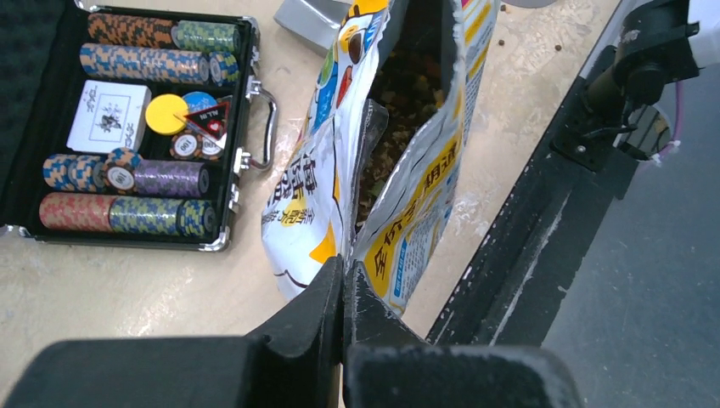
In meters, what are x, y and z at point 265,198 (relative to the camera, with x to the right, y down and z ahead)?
(-0.119, -0.010, 0.433)

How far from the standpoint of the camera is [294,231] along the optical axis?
0.570 ft

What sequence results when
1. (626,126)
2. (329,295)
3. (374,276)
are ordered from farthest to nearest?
(626,126)
(374,276)
(329,295)

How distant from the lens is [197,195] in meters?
0.396

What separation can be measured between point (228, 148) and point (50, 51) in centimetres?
24.3

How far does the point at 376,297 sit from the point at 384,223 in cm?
5.3

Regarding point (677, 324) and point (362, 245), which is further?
point (677, 324)

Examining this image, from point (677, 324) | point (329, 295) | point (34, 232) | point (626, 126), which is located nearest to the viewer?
point (329, 295)

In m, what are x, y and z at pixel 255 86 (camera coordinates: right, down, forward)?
(-0.133, -0.146, 0.439)

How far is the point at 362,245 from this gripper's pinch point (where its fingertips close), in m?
0.013

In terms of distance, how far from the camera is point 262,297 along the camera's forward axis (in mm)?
402

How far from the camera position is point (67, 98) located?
415 mm

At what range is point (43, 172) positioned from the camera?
0.377 meters

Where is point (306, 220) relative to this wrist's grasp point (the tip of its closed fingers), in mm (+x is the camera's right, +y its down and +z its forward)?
(-19, -18, 20)

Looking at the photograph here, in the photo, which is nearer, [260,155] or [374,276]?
[374,276]

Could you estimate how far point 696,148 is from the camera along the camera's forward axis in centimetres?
49.2

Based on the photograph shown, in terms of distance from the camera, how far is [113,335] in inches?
14.99

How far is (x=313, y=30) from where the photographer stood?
479mm

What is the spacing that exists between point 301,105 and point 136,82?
199 mm

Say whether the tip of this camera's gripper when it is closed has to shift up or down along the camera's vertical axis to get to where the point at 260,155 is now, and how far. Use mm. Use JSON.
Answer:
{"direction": "up", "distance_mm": 88}

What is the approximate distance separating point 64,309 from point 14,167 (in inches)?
6.26

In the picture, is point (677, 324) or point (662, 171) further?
point (662, 171)

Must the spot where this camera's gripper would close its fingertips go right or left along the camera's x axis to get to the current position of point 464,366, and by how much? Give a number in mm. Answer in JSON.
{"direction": "right", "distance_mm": 17}

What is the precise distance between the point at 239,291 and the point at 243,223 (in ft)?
0.256

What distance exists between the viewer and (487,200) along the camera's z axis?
1.493 ft

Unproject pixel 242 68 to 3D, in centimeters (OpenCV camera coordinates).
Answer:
(-14.8, -16.6, 43.5)

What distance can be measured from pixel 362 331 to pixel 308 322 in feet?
0.045
